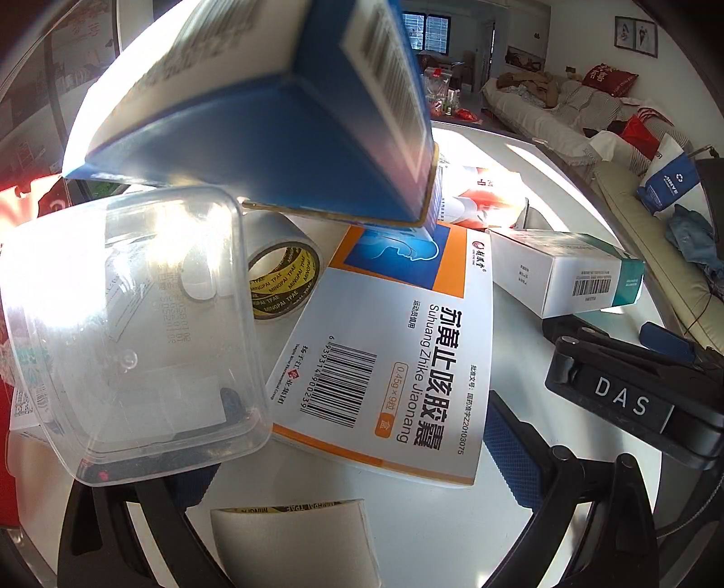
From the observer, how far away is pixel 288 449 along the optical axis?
98 millimetres

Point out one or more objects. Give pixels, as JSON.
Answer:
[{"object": "blue box", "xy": [271, 126]}, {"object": "clear plastic tub", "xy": [131, 334]}, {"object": "large white-and-orange box", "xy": [398, 343]}]

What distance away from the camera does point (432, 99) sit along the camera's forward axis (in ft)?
3.49

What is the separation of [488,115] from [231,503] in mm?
3806

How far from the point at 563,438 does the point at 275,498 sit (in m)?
0.13

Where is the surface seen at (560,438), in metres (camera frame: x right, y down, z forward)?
(0.093, 0.059, 0.093)

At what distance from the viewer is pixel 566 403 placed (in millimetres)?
103

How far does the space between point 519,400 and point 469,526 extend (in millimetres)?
60

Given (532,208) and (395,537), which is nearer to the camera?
(395,537)

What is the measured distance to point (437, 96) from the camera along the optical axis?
1034 millimetres

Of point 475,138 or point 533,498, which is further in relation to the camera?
point 475,138

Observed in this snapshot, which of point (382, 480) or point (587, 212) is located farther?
point (587, 212)

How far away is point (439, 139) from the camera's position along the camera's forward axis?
307 mm

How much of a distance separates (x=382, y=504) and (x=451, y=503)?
28 millimetres

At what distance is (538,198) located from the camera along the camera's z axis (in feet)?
0.68

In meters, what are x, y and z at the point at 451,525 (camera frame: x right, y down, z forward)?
(0.036, 0.084, 0.080)

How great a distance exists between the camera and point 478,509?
0.270 ft

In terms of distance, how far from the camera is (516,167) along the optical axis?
0.842 feet
